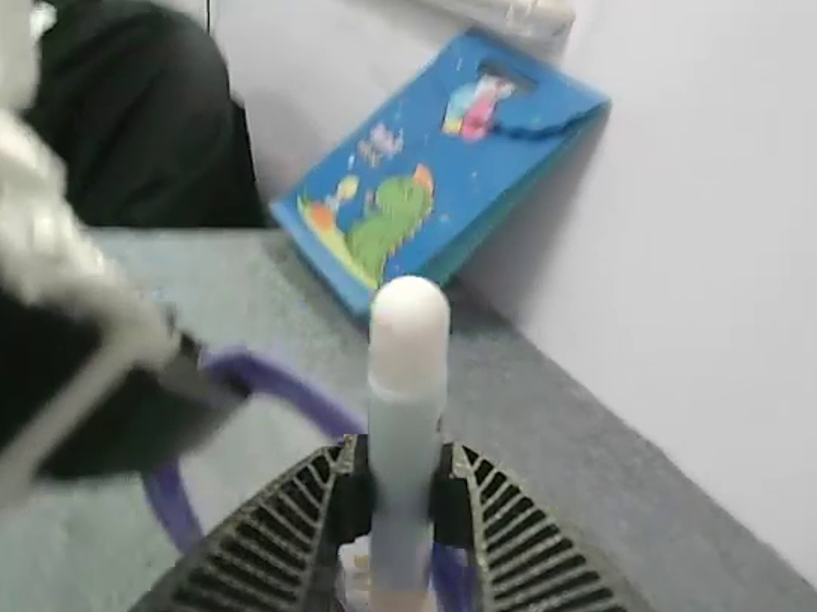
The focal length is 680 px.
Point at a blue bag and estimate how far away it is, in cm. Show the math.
Position in the image: (440, 174)
Opposite edges: (322, 276), (552, 67)
Size in the image = √((552 - 322)² + (276 - 67)²) = 311 px
Actual size ≈ 25.1 cm
Depth = focal length × actual size / size in the image = 680 × 25.1 / 311 = 54.9 cm
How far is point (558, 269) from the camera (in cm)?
58.5
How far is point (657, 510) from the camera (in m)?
0.443
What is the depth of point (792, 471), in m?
0.461
